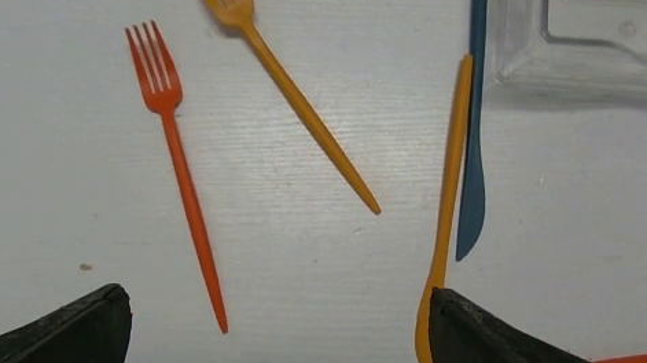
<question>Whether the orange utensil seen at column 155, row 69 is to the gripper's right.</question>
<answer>No</answer>
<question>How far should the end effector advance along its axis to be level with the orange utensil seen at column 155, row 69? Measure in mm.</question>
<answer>Around 191 mm forward.</answer>
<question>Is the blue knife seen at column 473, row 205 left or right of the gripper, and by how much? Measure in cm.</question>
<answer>Should be 10.6 cm right.</answer>
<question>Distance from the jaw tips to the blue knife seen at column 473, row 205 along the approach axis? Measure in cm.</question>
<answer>Around 13.1 cm forward.</answer>
